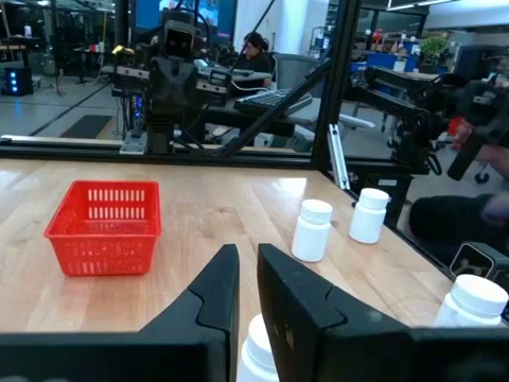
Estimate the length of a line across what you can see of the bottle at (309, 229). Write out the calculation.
True span ≈ 3.9 cm
Edges: (296, 227), (328, 234)
Span in the image = √((328 - 296)² + (234 - 227)²) = 33 px
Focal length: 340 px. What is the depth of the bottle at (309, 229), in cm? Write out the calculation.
Distance = focal length · true span / span in the image = 340 · 3.9 / 33 = 40.2 cm
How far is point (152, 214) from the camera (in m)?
0.455
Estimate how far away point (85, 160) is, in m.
0.718
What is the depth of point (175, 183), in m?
0.643
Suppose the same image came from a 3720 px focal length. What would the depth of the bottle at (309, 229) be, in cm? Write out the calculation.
Distance = focal length · true span / span in the image = 3720 · 3.9 / 33 = 439.6 cm
